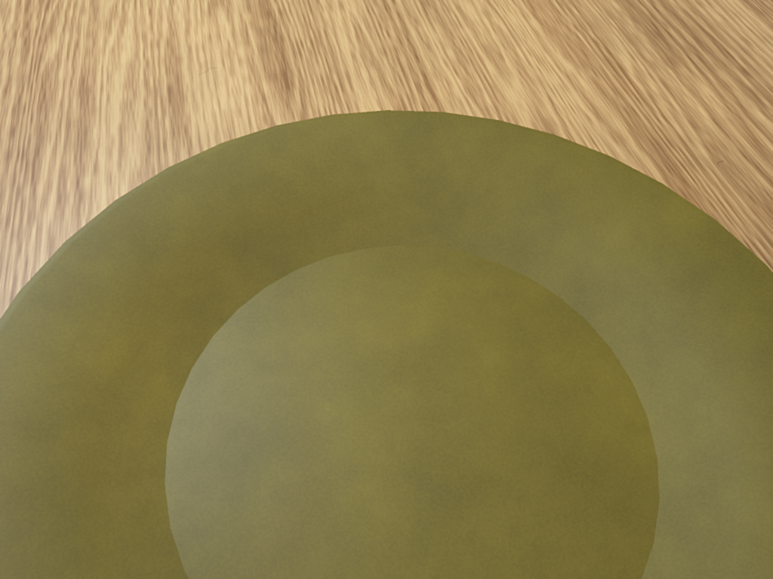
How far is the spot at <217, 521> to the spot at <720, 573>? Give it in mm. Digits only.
140
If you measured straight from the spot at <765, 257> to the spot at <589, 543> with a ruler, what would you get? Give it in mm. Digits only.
143
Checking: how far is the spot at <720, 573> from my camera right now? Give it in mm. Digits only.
170
